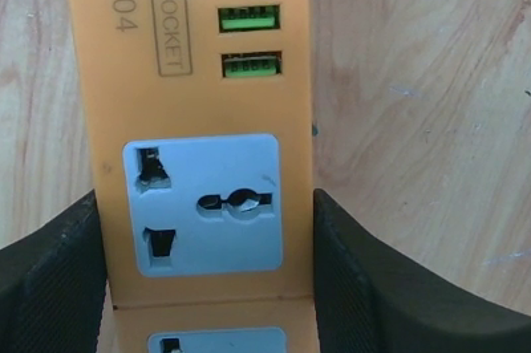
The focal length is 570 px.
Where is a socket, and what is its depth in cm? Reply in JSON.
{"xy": [202, 181], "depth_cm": 12.6}
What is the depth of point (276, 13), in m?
0.116
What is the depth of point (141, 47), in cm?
11.7
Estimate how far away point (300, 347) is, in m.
0.139
